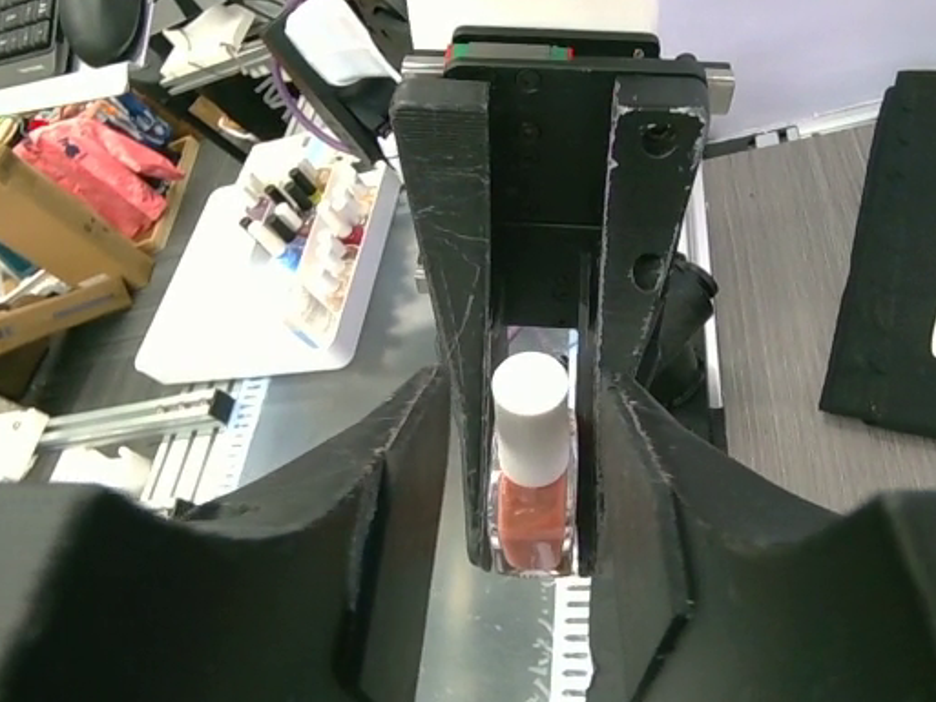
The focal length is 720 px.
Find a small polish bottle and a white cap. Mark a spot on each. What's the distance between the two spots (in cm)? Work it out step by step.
Small polish bottle: at (533, 480), depth ≈ 15.4 cm
White cap: at (528, 383), depth ≈ 14.0 cm
Difference in the image plane ≈ 2.3 cm
Depth difference = 15.4 - 14.0 = 1.4 cm
Distance = √(difference in the image plane² + depth difference²) = √(2.3² + 1.4²) = 2.7 cm
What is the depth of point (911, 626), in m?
0.033
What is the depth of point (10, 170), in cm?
212.5
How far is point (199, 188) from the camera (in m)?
2.594
